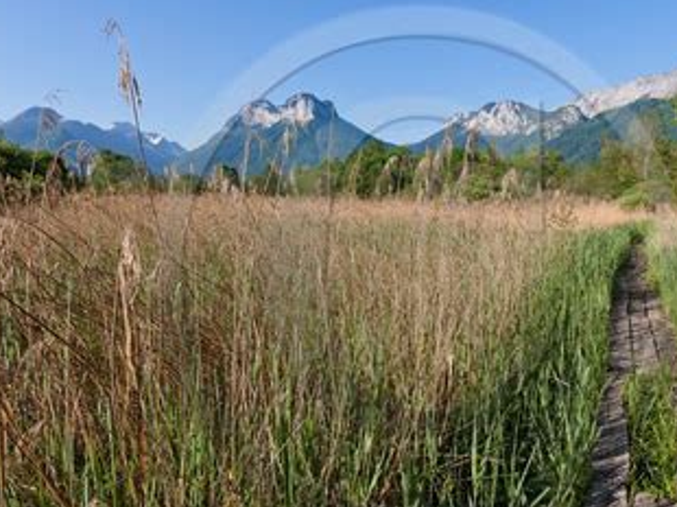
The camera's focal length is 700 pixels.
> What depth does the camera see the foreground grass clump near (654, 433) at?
approximately 15.2 ft
